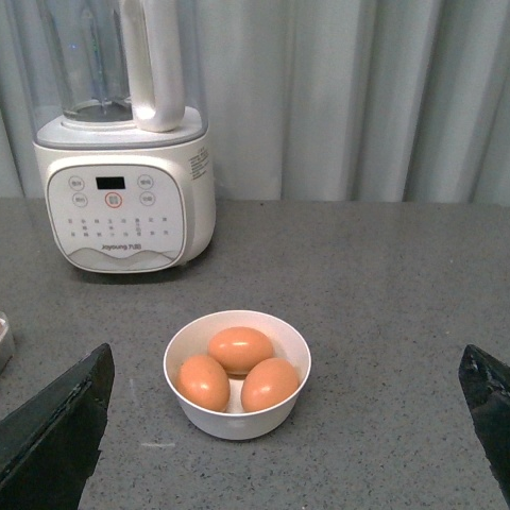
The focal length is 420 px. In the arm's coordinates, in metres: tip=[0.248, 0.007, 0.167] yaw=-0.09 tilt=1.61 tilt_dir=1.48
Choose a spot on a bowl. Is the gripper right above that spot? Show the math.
Bowl: at (235, 424)
Where the gripper would land: below the picture
Offset right in the picture ≈ -0.018 m
Offset up in the picture ≈ 0.137 m
Picture right, in the arm's axes = (cos(yaw), sin(yaw)) = (cos(-0.09), sin(-0.09)) = (0.996, -0.090)
Picture up, in the arm's axes = (-sin(yaw), cos(yaw)) = (0.090, 0.996)
Move = offset right · picture right + offset up · picture up = -0.018 · (0.996, -0.090) + 0.137 · (0.090, 0.996) = (-0.006, 0.138) m
Goal = tip + move = (0.248, 0.007) + (-0.006, 0.138) = (0.242, 0.145) m
Distance to move = √((-0.006)² + 0.138²) = 0.138 m
Lined up (within 0.02 m)? 0.138 ≥ 0.02, so no
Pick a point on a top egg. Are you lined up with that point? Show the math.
Top egg: at (239, 347)
Where the gripper would land: below the picture
Offset right in the picture ≈ -0.016 m
Offset up in the picture ≈ 0.209 m
Picture right, in the arm's axes = (cos(yaw), sin(yaw)) = (cos(-0.09), sin(-0.09)) = (0.996, -0.090)
Picture up, in the arm's axes = (-sin(yaw), cos(yaw)) = (0.090, 0.996)
Move = offset right · picture right + offset up · picture up = -0.016 · (0.996, -0.090) + 0.209 · (0.090, 0.996) = (0.003, 0.210) m
Goal = tip + move = (0.248, 0.007) + (0.003, 0.210) = (0.251, 0.217) m
Distance to move = √(0.003² + 0.210²) = 0.210 m
Lined up (within 0.02 m)? 0.210 ≥ 0.02, so no
